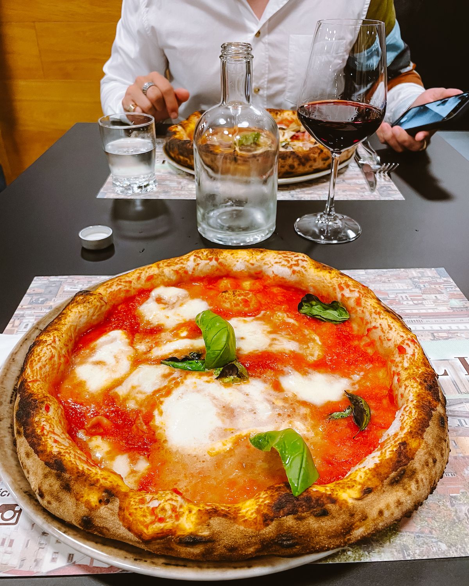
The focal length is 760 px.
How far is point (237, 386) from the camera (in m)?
0.618
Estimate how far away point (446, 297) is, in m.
0.758
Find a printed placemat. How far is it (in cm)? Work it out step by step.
Position in the image: (302, 190)
Edges: (108, 180), (401, 194)
Size in pixels = sqrt((401 - 108)^2 + (194 - 180)^2) = 293 px
True size ≈ 37.6 cm
Depth = focal length * true size / size in pixels = 760 * 37.6 / 293 = 97.5 cm
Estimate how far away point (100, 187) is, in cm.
96.4
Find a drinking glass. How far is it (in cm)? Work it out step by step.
Position in the image: (342, 107)
Edges: (324, 242), (353, 21)
Size in pixels = sqrt((353 - 324)^2 + (242 - 21)^2) = 223 px
True size ≈ 22.7 cm
Depth = focal length * true size / size in pixels = 760 * 22.7 / 223 = 77.4 cm
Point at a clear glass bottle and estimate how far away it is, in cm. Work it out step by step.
Position in the image: (235, 159)
Edges: (235, 43), (235, 245)
Size in pixels = 245 - 43 = 202 px
True size ≈ 22.2 cm
Depth = focal length * true size / size in pixels = 760 * 22.2 / 202 = 83.5 cm
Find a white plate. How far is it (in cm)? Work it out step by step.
Position in the image: (281, 180)
Edges: (168, 162), (348, 164)
Size in pixels = sqrt((348 - 168)^2 + (164 - 162)^2) = 180 px
True size ≈ 22.7 cm
Depth = focal length * true size / size in pixels = 760 * 22.7 / 180 = 95.8 cm
